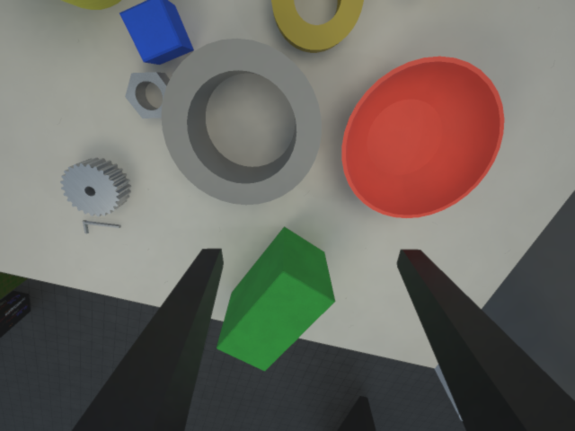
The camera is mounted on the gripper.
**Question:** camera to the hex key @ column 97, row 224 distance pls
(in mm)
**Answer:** I'd say 276 mm.

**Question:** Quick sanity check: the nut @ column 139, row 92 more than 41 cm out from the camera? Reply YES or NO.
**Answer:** NO

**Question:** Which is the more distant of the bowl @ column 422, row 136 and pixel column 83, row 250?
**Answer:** Pixel column 83, row 250 lies farther out.

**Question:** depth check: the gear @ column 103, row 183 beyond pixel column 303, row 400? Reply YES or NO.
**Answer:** NO

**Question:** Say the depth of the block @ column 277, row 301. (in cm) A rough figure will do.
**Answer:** I'd estimate 22 cm.

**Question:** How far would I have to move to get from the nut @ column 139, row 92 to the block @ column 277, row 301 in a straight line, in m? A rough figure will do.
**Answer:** 0.20 m or so.

